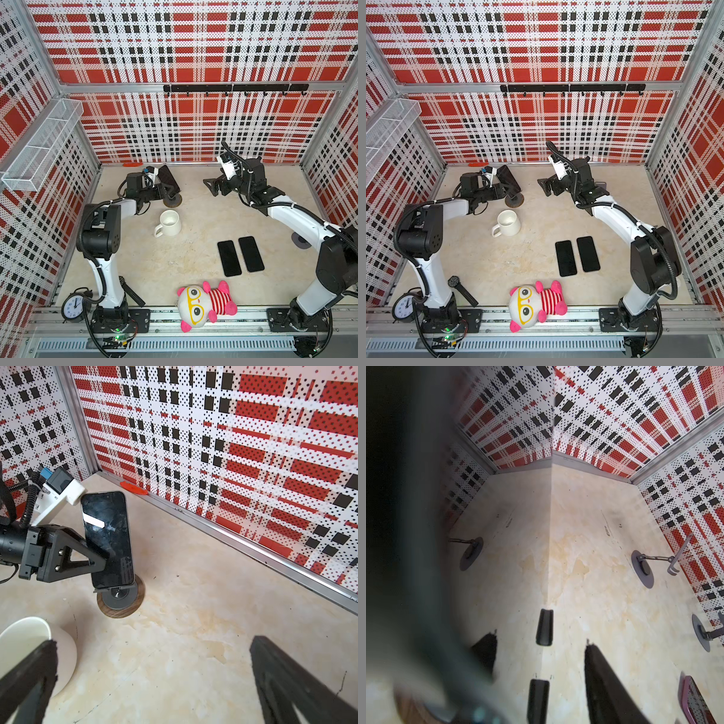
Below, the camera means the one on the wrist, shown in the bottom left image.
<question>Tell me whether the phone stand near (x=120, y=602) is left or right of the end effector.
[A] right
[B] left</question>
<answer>[B] left</answer>
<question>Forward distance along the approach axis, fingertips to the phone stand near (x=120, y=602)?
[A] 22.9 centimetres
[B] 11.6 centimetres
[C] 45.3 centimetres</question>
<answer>[A] 22.9 centimetres</answer>
